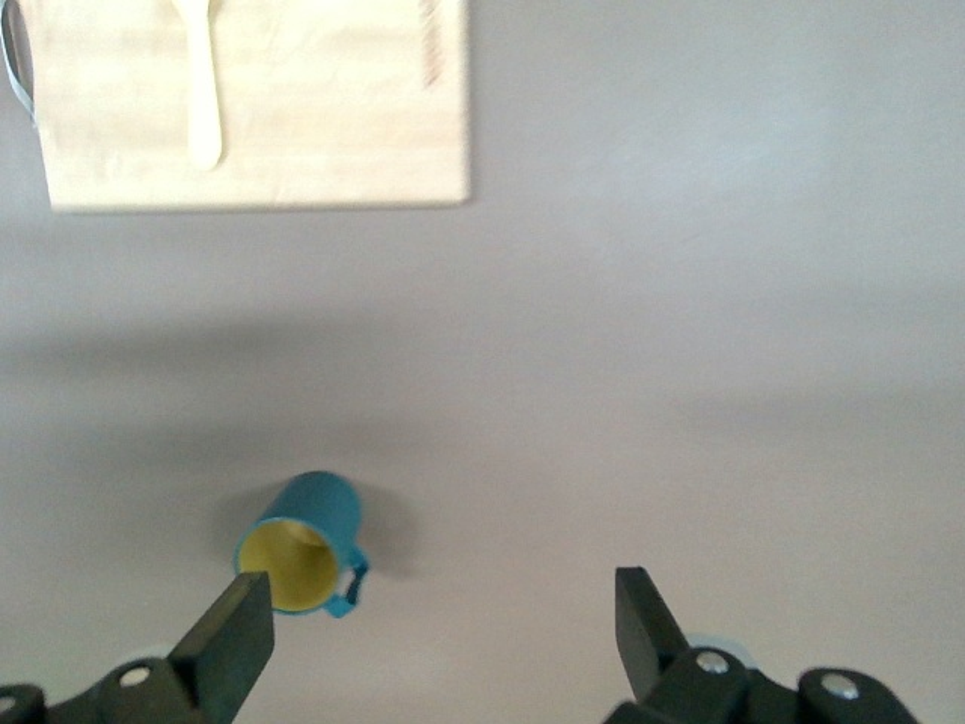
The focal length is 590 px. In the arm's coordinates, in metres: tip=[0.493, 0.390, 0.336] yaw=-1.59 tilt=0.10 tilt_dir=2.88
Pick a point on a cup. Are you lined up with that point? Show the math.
Cup: at (299, 542)
Where the gripper would land: (479, 349)
Offset right in the image ~ -0.153 m
Offset up in the image ~ -0.158 m
Image right, in the arm's axes = (cos(yaw), sin(yaw)) = (cos(-1.59), sin(-1.59)) = (-0.019, -1.000)
Image up, in the arm's axes = (-sin(yaw), cos(yaw)) = (1.000, -0.019)
Move = offset right * image right + offset up * image up = -0.153 * (-0.019, -1.000) + (-0.158) * (1.000, -0.019) = (-0.155, 0.156) m
Target = tip + move = (0.493, 0.390) + (-0.155, 0.156) = (0.338, 0.546) m
Length of the move = sqrt((-0.155)**2 + 0.156**2) = 0.220 m
Lined up (within 0.02 m)? 0.220 >= 0.02, so no
